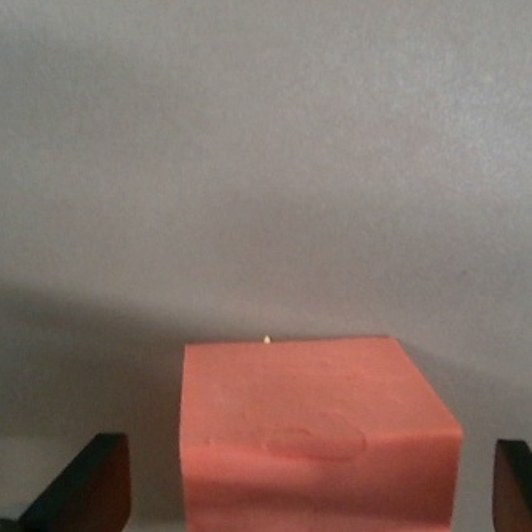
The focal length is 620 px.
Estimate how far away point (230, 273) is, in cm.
17.2
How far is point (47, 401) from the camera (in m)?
0.169
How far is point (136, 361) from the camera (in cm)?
17.2
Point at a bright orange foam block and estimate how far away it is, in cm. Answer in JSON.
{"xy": [320, 448], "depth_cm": 12.6}
